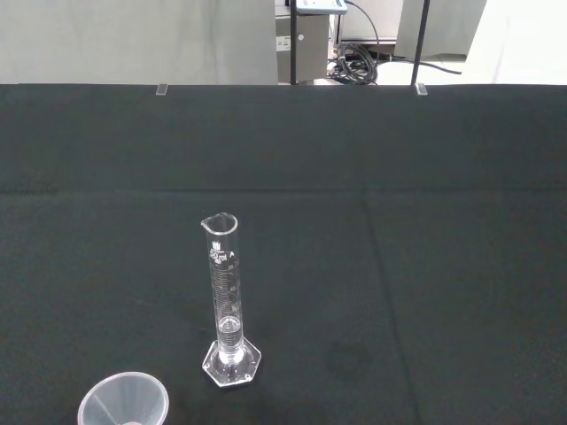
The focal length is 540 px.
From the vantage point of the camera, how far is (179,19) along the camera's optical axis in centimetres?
185.2

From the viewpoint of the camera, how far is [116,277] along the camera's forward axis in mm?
665

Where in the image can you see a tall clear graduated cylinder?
(226,297)

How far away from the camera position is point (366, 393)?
554 millimetres

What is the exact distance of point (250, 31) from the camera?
6.414 feet

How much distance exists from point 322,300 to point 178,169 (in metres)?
0.335

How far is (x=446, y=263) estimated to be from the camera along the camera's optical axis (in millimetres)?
698

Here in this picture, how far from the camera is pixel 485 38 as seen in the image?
164.2 cm

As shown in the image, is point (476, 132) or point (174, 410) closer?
point (174, 410)

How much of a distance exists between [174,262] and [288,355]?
19.8 cm

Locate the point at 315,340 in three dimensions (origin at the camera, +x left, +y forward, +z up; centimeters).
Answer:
(-3.3, 60.2, -14.1)

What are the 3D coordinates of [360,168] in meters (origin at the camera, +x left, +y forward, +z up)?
(-0.117, 0.854, 0.071)

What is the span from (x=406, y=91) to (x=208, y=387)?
0.721 metres

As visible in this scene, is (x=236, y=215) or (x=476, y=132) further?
(x=476, y=132)

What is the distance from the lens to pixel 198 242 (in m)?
0.717

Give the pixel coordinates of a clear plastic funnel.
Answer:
(122, 405)

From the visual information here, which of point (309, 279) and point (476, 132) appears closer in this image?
point (309, 279)

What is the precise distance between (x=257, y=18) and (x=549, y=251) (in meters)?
1.495

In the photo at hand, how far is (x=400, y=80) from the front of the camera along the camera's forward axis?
7.643ft
